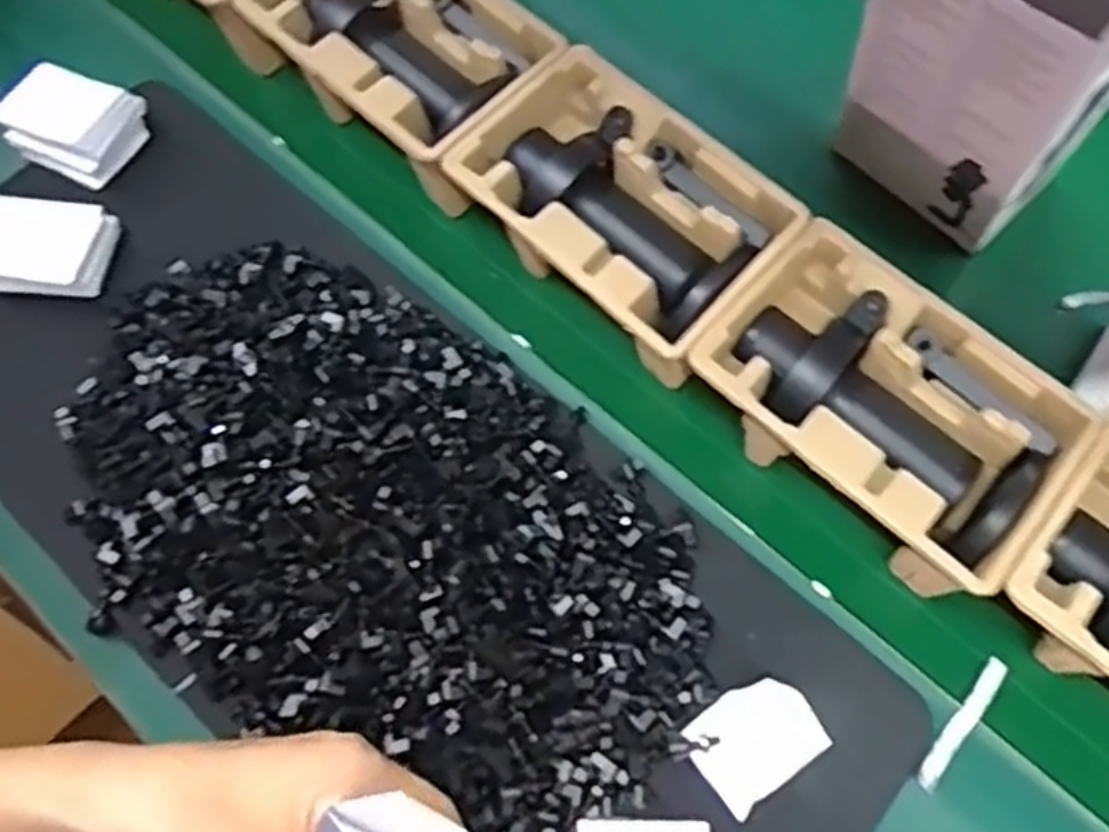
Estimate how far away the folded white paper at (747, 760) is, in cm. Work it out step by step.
Edge pixels: (704, 780), (803, 695)
Actual size ≈ 8.0 cm
Size in pixels = √((803 - 704)² + (780 - 695)²) = 130 px
Focal length ≈ 940 px
Distance = focal length × actual size / size in pixels = 940 × 8.0 / 130 = 57.8 cm
